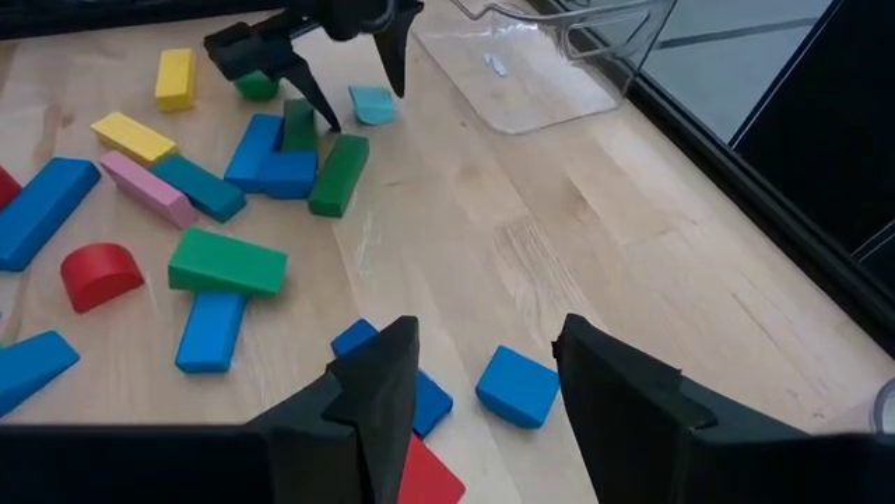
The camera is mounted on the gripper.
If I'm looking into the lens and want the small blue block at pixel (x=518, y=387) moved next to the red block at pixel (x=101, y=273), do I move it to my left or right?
right
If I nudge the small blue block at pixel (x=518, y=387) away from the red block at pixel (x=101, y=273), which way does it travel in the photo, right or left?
right
